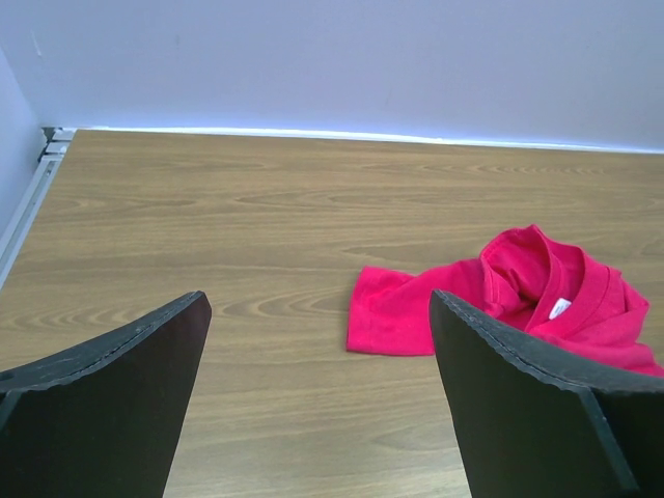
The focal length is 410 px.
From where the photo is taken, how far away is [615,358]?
0.353 m

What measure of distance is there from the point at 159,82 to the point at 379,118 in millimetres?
331

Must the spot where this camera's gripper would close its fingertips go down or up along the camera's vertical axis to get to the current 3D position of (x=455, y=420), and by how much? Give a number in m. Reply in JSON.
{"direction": "down", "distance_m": 0.035}

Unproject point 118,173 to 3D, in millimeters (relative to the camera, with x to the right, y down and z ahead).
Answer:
(-284, -106, 529)

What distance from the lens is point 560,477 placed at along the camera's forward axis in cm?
6.9

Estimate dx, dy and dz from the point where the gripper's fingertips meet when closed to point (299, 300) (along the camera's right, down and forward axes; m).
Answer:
(-0.033, 0.033, 0.292)

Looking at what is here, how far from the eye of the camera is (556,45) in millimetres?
595

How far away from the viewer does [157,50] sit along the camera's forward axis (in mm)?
531

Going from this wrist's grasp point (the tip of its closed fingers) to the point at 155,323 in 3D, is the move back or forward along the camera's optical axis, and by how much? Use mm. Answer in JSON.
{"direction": "back", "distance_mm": 39}

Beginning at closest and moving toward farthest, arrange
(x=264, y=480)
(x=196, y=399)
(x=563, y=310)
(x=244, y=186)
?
(x=264, y=480), (x=196, y=399), (x=563, y=310), (x=244, y=186)

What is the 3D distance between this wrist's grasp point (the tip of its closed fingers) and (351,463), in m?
0.253

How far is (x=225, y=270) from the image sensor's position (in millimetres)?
453

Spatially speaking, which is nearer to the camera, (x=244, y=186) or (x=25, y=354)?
(x=25, y=354)

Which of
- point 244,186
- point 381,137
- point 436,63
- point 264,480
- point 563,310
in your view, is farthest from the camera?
point 381,137

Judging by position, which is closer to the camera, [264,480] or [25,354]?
[264,480]

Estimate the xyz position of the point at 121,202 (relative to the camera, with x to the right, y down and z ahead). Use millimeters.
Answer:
(-263, -64, 497)

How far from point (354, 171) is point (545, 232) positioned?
28.5 cm

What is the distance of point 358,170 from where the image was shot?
0.600 metres

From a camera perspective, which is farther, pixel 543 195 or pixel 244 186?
pixel 543 195

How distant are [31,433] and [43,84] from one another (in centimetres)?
64.8

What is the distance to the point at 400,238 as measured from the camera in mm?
522

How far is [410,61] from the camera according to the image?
1.931ft

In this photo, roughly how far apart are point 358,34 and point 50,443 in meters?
0.590

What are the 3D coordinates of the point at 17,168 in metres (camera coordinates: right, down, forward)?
(-0.413, -0.112, 0.522)

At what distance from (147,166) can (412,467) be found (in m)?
0.482

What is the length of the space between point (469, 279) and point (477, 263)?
0.021 metres

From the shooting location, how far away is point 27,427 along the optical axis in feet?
0.207
